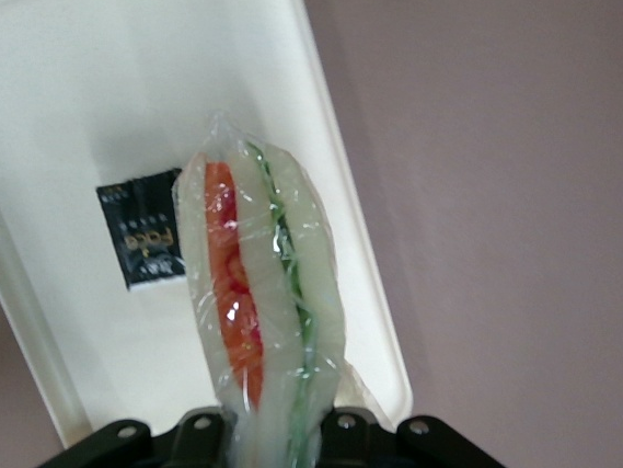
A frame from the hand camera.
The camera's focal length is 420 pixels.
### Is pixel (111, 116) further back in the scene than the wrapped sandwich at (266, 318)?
Yes

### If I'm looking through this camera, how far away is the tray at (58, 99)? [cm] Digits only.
29.2

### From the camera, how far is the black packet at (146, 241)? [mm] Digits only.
276

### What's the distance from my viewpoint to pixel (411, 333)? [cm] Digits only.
31.3

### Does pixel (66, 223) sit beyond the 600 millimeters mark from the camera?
No

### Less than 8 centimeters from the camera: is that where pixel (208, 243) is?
No

